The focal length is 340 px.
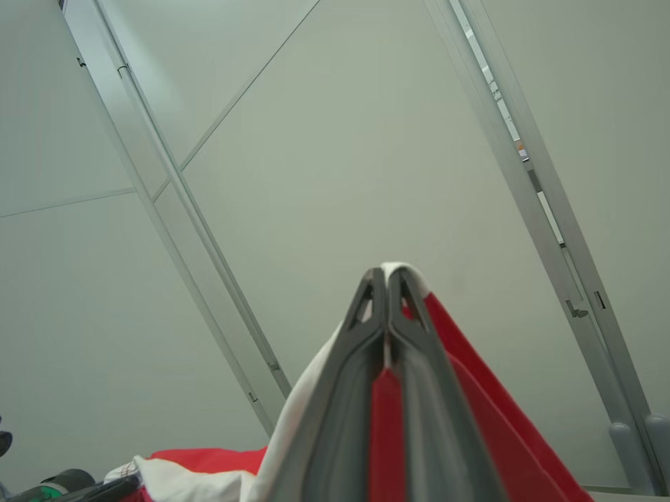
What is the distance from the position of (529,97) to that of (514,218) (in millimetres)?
194

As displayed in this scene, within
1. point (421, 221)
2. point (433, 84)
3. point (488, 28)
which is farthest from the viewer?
point (421, 221)

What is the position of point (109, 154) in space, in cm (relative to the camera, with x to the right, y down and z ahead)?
(-66.1, -28.5, 108.2)

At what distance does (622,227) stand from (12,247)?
4.120ft

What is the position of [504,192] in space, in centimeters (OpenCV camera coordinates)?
(28.9, -10.1, 55.8)

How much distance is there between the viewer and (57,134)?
0.99 meters

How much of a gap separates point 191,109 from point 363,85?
0.54 metres

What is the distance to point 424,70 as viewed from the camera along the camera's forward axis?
22.79 inches

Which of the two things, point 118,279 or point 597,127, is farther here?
point 118,279

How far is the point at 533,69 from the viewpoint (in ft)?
1.57

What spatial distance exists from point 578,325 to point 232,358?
99.6 centimetres

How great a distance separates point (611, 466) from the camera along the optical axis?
1.903ft

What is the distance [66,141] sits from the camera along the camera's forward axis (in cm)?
100.2

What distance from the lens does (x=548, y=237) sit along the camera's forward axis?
54.0 centimetres

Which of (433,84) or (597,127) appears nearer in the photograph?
(597,127)

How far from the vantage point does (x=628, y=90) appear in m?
0.41

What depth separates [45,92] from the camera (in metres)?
0.98

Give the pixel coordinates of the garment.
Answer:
(487, 390)
